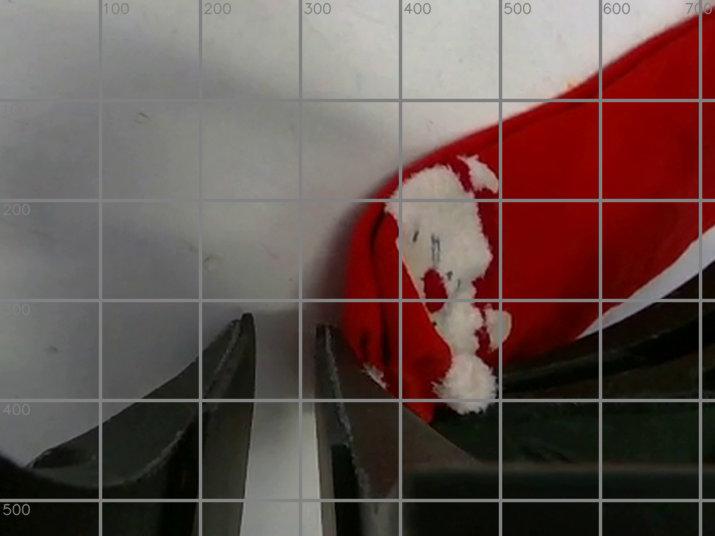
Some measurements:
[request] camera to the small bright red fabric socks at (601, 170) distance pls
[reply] 19.8 cm
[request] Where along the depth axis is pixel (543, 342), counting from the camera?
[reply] 20.6 cm
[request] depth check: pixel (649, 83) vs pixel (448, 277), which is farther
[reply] pixel (649, 83)
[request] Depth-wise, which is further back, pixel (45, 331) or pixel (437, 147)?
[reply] pixel (437, 147)
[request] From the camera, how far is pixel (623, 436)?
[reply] 16.1 cm
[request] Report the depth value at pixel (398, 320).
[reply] 15.4 cm
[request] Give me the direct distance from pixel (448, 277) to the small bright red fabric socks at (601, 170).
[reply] 6.4 cm
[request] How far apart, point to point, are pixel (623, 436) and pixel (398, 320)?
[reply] 6.1 cm
